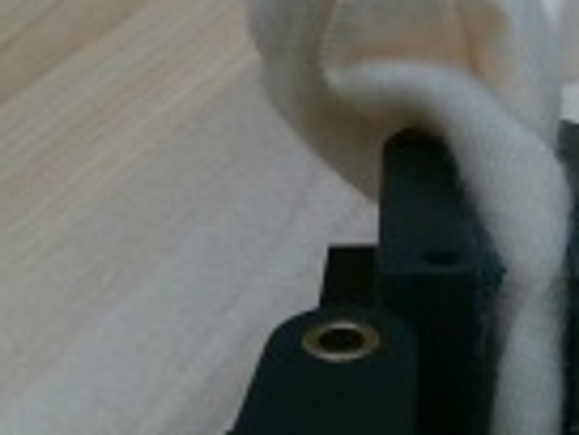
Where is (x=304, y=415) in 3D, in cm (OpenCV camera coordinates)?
(0.1, 1.4, 6.6)

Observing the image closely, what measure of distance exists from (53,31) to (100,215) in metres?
0.050

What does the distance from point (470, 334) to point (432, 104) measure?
0.090ft

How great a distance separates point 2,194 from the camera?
0.198 metres

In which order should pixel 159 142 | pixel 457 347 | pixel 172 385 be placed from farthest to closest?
pixel 159 142
pixel 172 385
pixel 457 347

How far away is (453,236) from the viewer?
0.084m

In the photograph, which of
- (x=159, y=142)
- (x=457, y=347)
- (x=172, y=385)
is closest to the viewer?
(x=457, y=347)

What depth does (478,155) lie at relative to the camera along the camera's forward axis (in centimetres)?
9.3

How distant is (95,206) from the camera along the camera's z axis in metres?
0.194

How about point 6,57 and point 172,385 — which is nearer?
point 172,385

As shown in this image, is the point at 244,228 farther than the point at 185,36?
No

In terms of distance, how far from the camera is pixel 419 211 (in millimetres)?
89

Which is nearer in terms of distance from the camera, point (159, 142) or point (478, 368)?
point (478, 368)

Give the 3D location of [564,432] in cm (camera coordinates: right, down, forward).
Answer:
(2.6, 2.0, 8.5)

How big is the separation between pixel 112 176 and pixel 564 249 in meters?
0.128

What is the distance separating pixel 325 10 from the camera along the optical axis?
0.099m

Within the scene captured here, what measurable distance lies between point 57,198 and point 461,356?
13.2 centimetres

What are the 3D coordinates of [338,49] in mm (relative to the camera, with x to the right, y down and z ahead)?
(6, -18, 101)

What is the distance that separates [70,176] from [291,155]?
46mm

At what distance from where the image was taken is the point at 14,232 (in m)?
0.193

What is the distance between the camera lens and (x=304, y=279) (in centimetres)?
18.1

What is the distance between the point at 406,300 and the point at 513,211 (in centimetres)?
1.6

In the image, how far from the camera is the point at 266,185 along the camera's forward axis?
0.192 m
